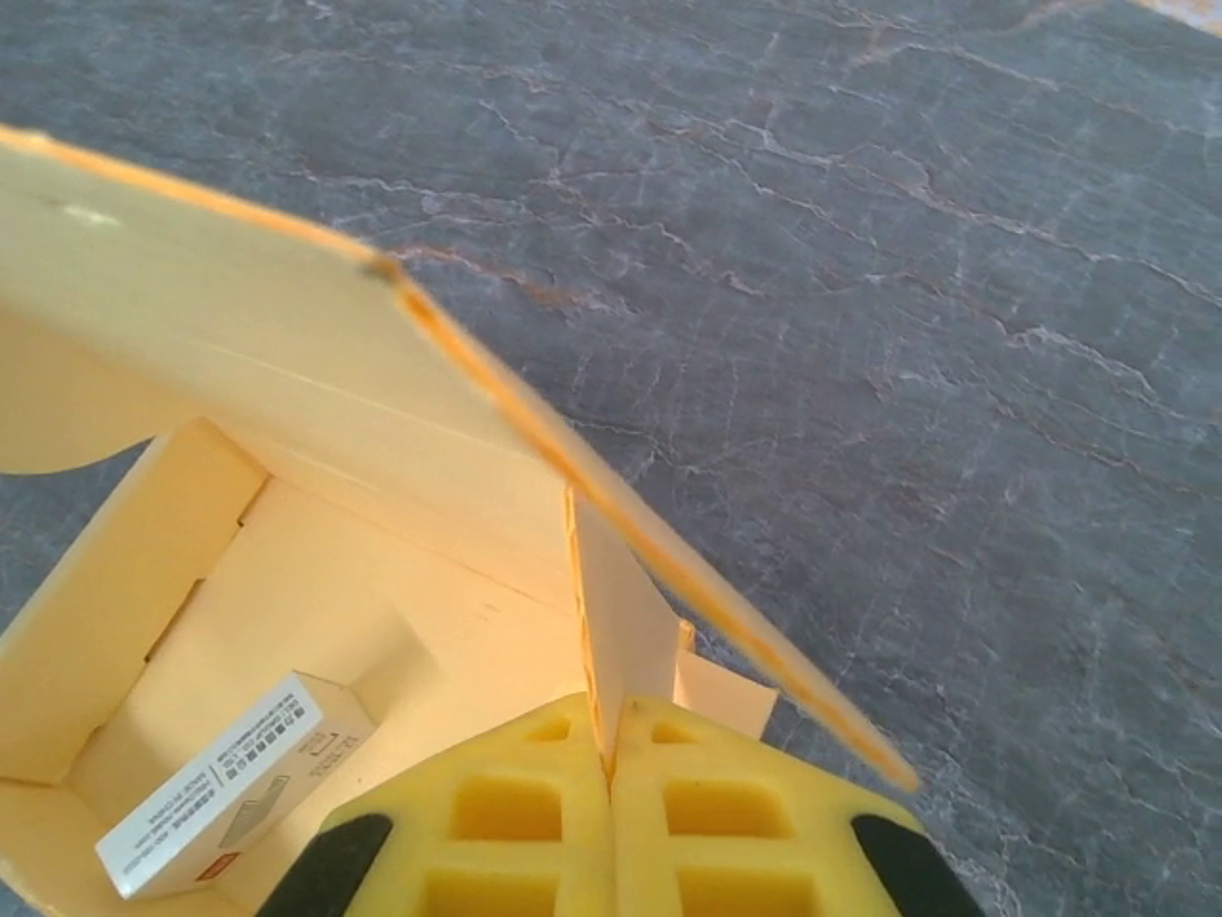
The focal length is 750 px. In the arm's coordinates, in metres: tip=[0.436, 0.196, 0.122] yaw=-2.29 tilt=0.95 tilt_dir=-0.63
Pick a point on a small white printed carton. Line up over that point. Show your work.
Small white printed carton: pixel (230, 782)
Where the gripper would land: (669, 790)
Offset right in the picture ≈ -0.096 m
Offset up in the picture ≈ -0.001 m
Picture right, in the arm's axes = (cos(yaw), sin(yaw)) = (cos(-2.29), sin(-2.29)) = (-0.659, -0.752)
Picture up, in the arm's axes = (-sin(yaw), cos(yaw)) = (0.752, -0.659)
Move = offset right * picture right + offset up * picture up = -0.096 * (-0.659, -0.752) + (-0.001) * (0.752, -0.659) = (0.063, 0.073) m
New position = tip + move = (0.436, 0.196) + (0.063, 0.073) = (0.499, 0.269) m
Length of the move = sqrt(0.063^2 + 0.073^2) = 0.096 m
Already lined up (within 0.02 m)? 0.096 >= 0.02, so no
